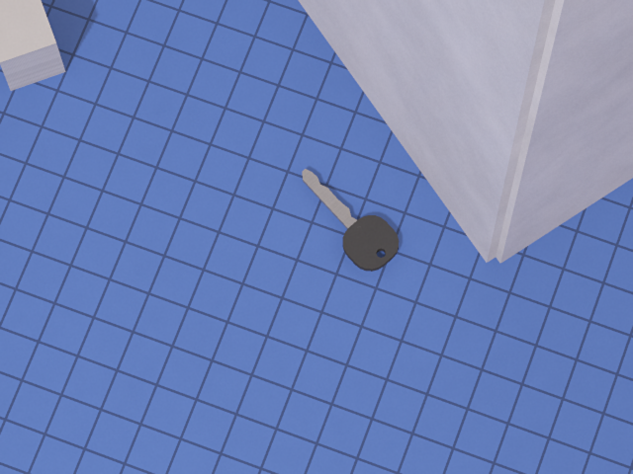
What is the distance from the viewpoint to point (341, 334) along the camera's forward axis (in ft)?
3.10

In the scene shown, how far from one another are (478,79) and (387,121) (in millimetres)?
171

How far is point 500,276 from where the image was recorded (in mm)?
950

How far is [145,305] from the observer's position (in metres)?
0.95

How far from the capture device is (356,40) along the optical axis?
0.93 meters

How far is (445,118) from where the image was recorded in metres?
0.87

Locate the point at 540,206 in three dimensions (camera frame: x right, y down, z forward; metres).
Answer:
(0.090, -0.012, 0.905)

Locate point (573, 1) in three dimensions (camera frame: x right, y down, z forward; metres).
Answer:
(0.079, -0.072, 0.688)

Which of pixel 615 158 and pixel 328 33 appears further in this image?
pixel 328 33

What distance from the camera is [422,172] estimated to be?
0.96 m

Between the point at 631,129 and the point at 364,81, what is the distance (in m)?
0.13

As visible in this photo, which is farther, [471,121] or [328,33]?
[328,33]

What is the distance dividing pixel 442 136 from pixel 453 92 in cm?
5.6

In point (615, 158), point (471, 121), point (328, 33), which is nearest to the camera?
point (471, 121)

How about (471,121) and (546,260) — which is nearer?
(471,121)

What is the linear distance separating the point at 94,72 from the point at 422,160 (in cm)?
15.0

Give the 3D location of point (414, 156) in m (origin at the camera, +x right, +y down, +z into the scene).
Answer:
(0.042, -0.034, 0.959)

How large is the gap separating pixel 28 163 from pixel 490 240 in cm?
20.3

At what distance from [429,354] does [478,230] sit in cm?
5.6

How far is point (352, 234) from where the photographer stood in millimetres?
953

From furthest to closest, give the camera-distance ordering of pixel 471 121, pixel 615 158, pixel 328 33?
pixel 328 33, pixel 615 158, pixel 471 121

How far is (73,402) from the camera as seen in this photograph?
36.85 inches

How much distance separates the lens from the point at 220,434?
931 mm
